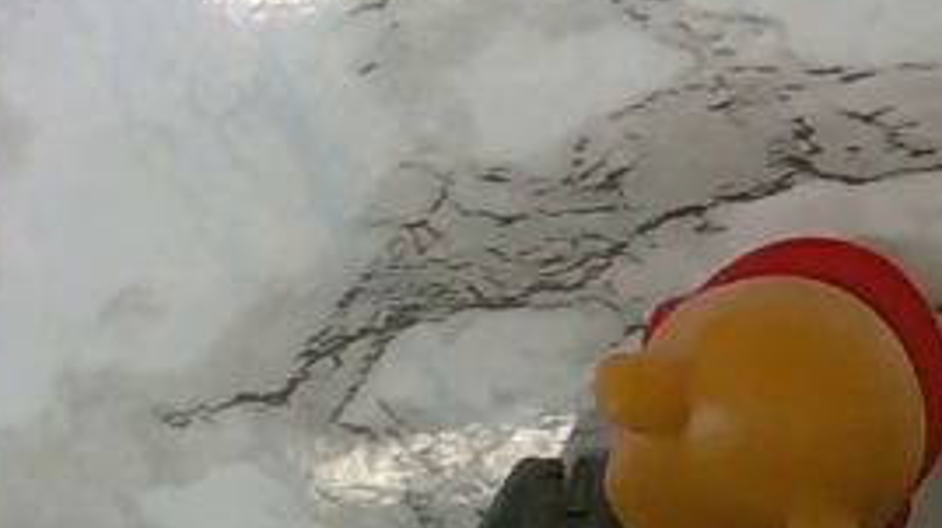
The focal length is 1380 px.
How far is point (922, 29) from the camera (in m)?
0.13
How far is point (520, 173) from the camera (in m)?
0.15
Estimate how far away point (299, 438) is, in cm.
16.3
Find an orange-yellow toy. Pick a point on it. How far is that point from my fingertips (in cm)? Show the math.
Where the fingertips would meet: at (576, 500), depth ≈ 14.9 cm
Orange-yellow toy: at (782, 407), depth ≈ 11.4 cm
Ahead = object depth − fingertip depth = 11.4 − 14.9 = -3.5 cm
Right of the fingertips ≈ 1.8 cm
Down from the fingertips ≈ -1.2 cm
Straight-line distance = √(ahead² + right² + down²) = √((-3.5)² + 1.8² + (-1.2)²) = 4.1 cm
